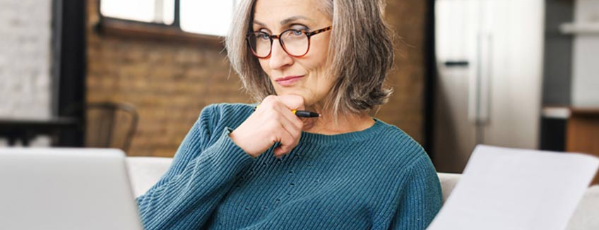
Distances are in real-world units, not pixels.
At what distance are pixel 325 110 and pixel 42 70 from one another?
9.89 ft

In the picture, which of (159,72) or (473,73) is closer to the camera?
(159,72)

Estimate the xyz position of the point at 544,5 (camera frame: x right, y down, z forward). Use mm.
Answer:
(1954, -878, 6411)

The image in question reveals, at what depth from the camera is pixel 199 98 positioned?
4815 millimetres

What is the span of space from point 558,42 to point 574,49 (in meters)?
0.14

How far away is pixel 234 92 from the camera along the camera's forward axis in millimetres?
5144

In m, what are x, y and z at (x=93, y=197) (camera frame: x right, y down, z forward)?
(-0.19, 0.08, 0.73)

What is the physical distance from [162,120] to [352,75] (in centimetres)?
341

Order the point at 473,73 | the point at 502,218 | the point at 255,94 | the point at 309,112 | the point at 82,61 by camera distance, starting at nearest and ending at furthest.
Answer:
the point at 502,218, the point at 309,112, the point at 255,94, the point at 82,61, the point at 473,73

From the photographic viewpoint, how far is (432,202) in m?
1.16

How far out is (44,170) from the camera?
0.72 metres

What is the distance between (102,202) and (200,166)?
1.26 ft

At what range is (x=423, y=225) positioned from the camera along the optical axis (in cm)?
113

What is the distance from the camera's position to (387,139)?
1.24 m

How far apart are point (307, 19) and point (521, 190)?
527 millimetres

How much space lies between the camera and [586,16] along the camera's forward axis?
645 centimetres

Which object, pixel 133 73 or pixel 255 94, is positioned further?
pixel 133 73

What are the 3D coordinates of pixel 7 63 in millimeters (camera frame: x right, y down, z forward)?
(-1427, -254, 3807)

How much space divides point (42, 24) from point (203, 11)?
44.8 inches

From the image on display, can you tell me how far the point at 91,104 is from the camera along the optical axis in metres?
3.97

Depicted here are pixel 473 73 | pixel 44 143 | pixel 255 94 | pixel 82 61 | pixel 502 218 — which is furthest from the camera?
pixel 473 73

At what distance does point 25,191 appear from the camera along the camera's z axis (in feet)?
2.39

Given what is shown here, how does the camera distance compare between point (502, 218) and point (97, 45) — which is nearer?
point (502, 218)
